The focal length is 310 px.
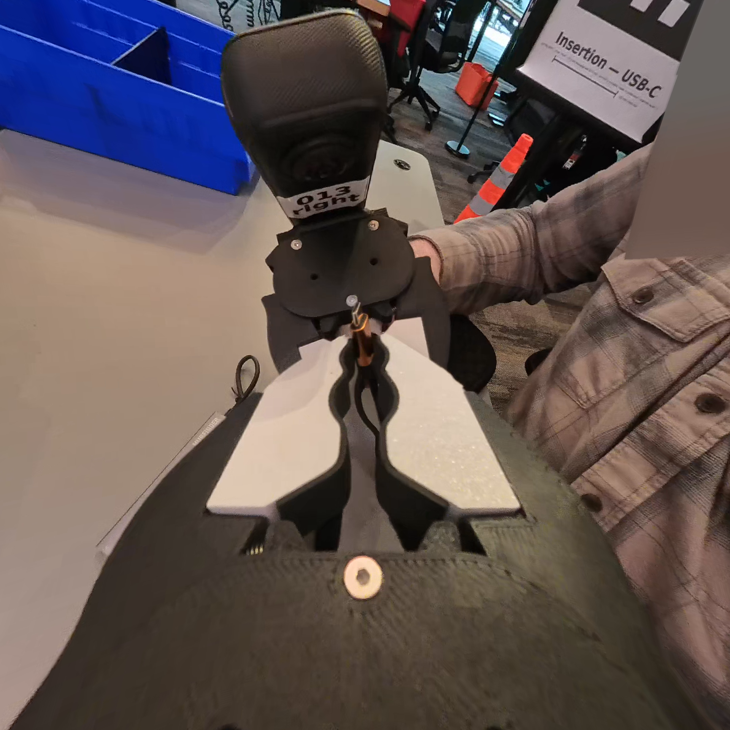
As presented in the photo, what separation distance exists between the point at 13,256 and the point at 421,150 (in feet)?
9.529

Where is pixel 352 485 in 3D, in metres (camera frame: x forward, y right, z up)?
(0.257, -0.010, -0.101)

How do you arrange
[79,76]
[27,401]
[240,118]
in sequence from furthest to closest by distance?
[79,76]
[27,401]
[240,118]

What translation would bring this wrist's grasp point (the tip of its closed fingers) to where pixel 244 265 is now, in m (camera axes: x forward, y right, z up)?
(0.202, -0.135, 0.100)

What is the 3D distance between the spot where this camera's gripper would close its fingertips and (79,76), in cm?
40.9

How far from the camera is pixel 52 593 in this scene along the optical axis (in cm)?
17.6

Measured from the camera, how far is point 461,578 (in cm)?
4.9

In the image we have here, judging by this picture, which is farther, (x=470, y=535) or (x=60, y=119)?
(x=60, y=119)

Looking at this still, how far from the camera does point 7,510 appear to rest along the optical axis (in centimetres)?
18.7

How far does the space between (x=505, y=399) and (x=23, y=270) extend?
4.767 feet

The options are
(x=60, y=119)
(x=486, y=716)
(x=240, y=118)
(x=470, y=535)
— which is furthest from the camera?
(x=60, y=119)

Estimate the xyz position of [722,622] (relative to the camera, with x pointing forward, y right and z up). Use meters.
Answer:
(0.169, 0.197, -0.142)

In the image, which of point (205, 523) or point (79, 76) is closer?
point (205, 523)

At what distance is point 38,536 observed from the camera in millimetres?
186

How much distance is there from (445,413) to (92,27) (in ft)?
2.234

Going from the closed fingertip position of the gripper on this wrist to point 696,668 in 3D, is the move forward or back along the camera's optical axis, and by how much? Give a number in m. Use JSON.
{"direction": "forward", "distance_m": 0.027}

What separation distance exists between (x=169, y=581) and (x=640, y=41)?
26.29 inches

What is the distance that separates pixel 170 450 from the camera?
0.230m

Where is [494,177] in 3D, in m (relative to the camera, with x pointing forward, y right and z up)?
(1.209, 0.510, 0.741)

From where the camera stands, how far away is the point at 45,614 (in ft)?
0.560

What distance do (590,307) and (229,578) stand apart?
0.324 metres

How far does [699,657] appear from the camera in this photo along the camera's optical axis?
16.9 cm

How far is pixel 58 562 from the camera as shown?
183mm

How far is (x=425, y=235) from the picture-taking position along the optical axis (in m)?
0.271

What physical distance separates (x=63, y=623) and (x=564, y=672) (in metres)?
0.256

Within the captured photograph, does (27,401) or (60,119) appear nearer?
(27,401)

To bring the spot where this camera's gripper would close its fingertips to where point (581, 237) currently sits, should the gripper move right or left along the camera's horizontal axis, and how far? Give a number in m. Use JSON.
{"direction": "right", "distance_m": 0.220}
